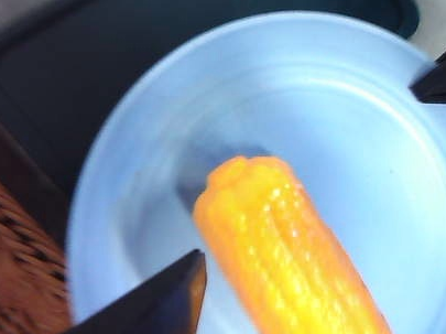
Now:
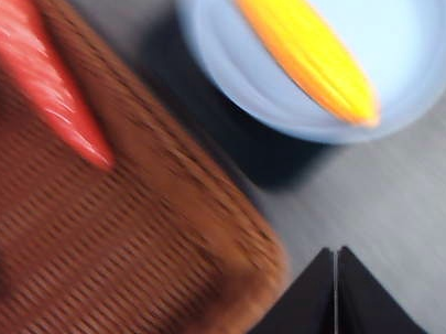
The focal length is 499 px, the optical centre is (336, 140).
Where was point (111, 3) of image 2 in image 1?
out of view
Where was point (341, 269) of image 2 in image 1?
on the gripper
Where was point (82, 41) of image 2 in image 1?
out of view
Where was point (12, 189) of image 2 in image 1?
out of view
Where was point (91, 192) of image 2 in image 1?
out of view
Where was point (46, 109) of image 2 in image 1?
out of view
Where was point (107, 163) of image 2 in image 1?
out of view
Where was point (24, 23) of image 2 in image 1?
out of view
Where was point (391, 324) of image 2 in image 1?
on the gripper
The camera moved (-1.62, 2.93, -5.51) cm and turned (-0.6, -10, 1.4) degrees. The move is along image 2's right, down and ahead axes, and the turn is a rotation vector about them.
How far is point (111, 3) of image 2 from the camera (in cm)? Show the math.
In image 1: out of view, so can't triangulate
Depth ≈ 39.9 cm
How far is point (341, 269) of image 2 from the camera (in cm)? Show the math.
In image 1: it moves with the camera, so can't triangulate
Depth ≈ 10.8 cm
